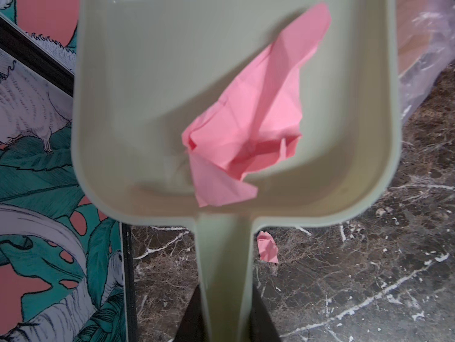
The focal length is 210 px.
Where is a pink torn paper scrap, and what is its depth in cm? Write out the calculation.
Location: (245, 135)
Endpoints: (234, 78), (298, 140)
Size in the image = √((298 - 234)² + (140 - 78)²) = 89 px
Physical size ≈ 3.8 cm
Depth = focal length · physical size / size in the image = 210 · 3.8 / 89 = 9.0 cm
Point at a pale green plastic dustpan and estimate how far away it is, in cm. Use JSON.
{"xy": [163, 52], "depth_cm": 9.9}
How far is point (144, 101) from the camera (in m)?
0.099
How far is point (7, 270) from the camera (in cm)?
28.6
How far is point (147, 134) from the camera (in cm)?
9.9
